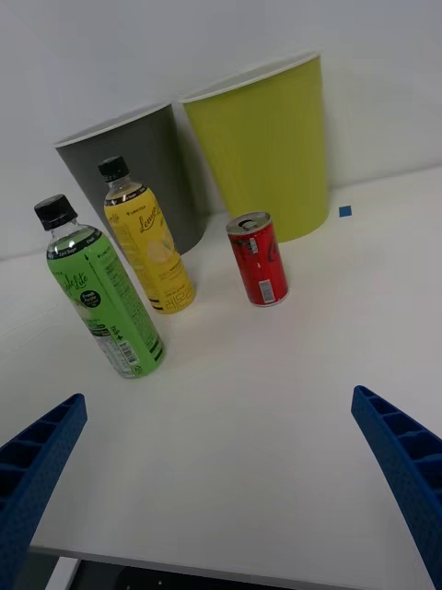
which is deeper the green bottle seen at column 102, row 300 or the spot at column 102, row 535
Answer in a sentence.
Of the green bottle seen at column 102, row 300 and the spot at column 102, row 535, the one sitting further away is the green bottle seen at column 102, row 300.
What distance is the spot at column 174, row 450 from the camera at? Answer in a sentence.
Measured from the camera, the spot at column 174, row 450 is 32.0 cm away.
closest to cam between the spot at column 313, row 442 and the spot at column 26, row 165? Answer in a sentence.
Between the spot at column 313, row 442 and the spot at column 26, row 165, the one more in the foreground is the spot at column 313, row 442.
Camera distance of the spot at column 185, row 418? Answer in a sentence.
The distance from the camera to the spot at column 185, row 418 comes out to 34.5 cm.
